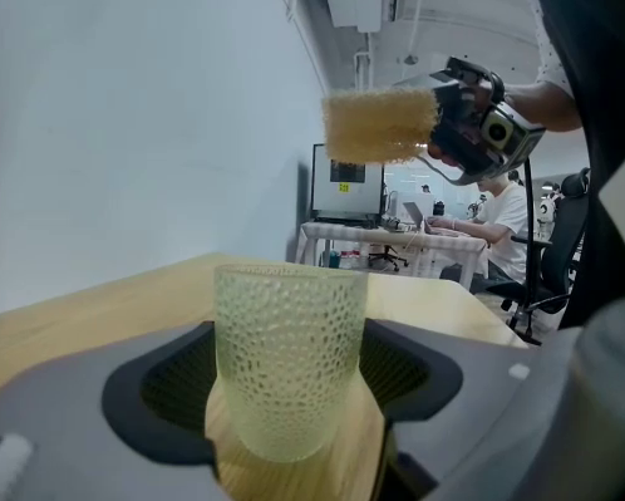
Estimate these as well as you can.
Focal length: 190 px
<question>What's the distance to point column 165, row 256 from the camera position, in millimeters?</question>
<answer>347 mm</answer>
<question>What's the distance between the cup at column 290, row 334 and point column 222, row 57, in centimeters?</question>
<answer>71.7 cm</answer>
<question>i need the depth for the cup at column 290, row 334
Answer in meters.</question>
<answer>0.081 m</answer>
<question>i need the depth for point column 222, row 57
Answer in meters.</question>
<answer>0.354 m</answer>
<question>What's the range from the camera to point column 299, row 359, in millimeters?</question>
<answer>84 mm</answer>
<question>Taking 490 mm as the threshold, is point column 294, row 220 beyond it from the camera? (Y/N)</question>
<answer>Y</answer>
